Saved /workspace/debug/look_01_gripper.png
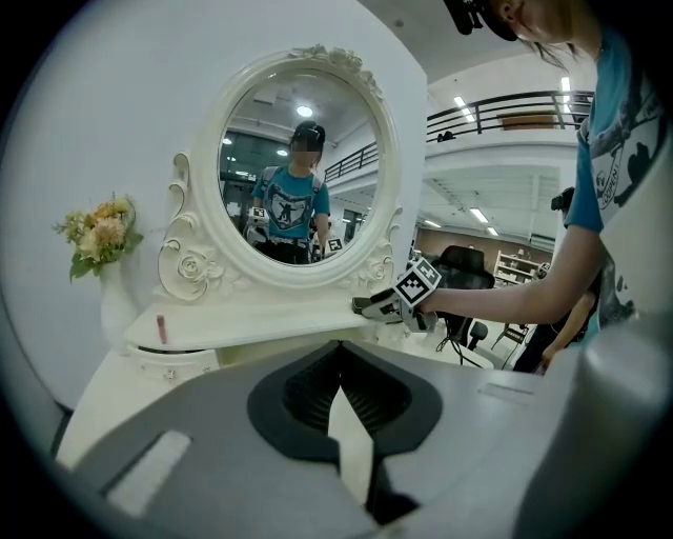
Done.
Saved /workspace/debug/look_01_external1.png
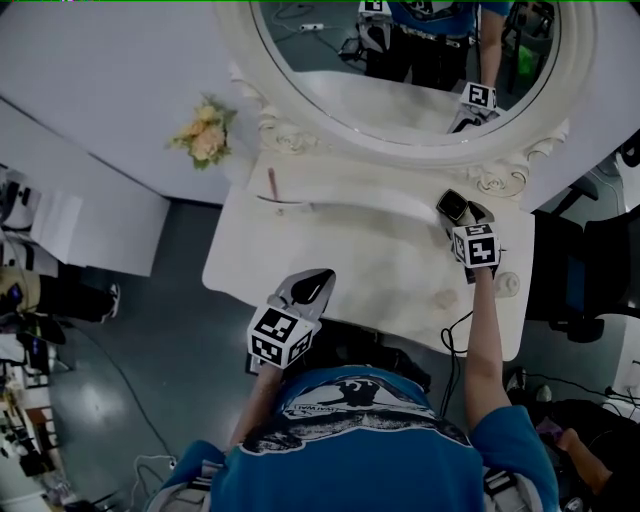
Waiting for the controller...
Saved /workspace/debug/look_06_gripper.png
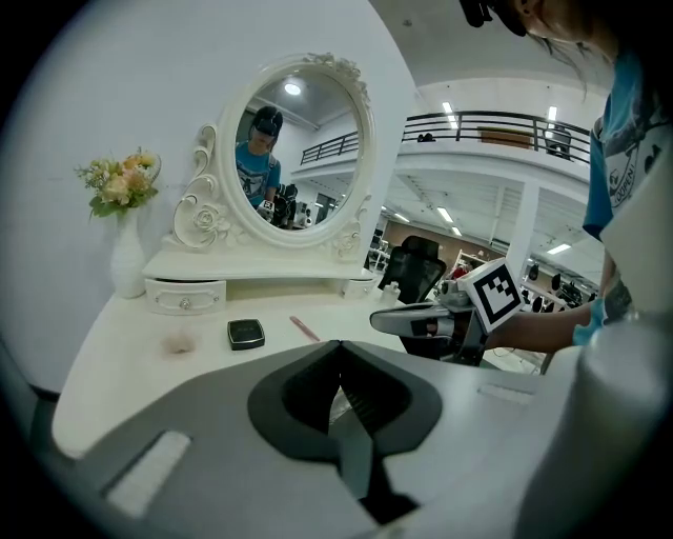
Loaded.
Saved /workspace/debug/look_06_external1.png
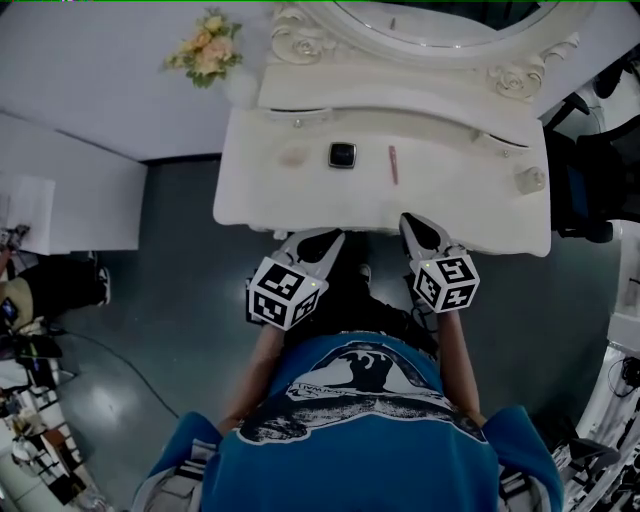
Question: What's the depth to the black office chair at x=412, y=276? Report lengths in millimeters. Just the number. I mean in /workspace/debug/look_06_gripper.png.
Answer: 1312

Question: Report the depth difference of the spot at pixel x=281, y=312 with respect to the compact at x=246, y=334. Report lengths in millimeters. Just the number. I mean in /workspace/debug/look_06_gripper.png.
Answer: 132

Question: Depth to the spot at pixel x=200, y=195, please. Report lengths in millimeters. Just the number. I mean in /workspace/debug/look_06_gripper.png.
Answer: 295

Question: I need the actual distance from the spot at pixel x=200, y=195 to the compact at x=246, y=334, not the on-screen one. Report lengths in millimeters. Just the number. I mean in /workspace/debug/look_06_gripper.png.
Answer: 347

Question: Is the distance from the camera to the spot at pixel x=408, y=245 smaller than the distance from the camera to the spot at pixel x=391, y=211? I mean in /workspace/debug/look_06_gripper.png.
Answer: Yes.

